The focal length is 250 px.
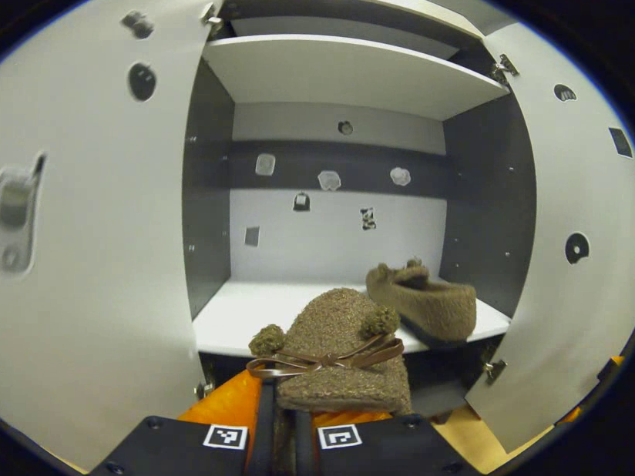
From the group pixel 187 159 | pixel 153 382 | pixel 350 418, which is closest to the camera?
pixel 350 418

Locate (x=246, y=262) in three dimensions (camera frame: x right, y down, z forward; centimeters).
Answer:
(-17.8, 6.9, 59.6)

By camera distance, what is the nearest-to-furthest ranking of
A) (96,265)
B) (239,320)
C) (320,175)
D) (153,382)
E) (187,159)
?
(96,265) < (153,382) < (187,159) < (239,320) < (320,175)

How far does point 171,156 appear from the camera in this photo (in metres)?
0.22

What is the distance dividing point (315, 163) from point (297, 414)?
0.56m

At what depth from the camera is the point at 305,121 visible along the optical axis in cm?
53.9

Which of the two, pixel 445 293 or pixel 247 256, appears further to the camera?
pixel 247 256

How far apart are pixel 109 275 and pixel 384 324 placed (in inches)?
7.42

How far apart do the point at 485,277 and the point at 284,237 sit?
48.5 cm

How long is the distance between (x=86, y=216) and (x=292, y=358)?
0.527 feet

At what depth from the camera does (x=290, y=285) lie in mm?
585

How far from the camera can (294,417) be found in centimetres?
7.1

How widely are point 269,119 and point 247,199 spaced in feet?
0.76

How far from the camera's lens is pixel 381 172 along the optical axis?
58.6 centimetres

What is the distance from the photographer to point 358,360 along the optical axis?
10.2 centimetres

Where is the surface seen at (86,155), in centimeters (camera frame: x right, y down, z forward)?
(-14.4, -6.4, 9.6)

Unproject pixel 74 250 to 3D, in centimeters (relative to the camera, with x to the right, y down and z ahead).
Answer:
(-14.5, 0.7, 9.4)

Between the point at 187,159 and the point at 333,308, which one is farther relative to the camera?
the point at 187,159

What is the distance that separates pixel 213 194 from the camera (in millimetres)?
432

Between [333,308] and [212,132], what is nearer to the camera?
[333,308]

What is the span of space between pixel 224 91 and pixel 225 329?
543 mm

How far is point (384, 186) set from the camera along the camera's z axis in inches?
23.42

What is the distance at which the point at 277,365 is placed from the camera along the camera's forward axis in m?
0.11
